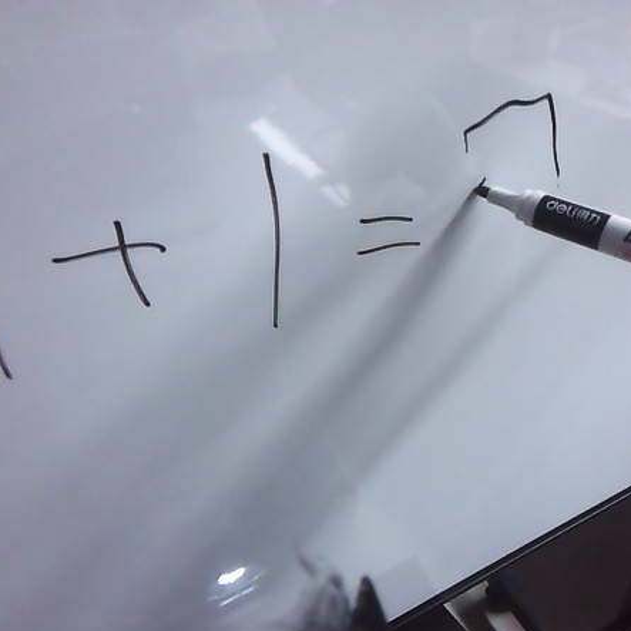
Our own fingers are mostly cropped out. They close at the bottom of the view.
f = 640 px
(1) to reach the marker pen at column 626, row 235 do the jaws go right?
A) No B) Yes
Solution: B
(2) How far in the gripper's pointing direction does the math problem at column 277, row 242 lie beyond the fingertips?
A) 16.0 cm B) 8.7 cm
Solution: A
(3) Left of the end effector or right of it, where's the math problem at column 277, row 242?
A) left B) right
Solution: A
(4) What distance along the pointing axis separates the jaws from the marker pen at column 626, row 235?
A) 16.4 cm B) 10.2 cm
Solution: A
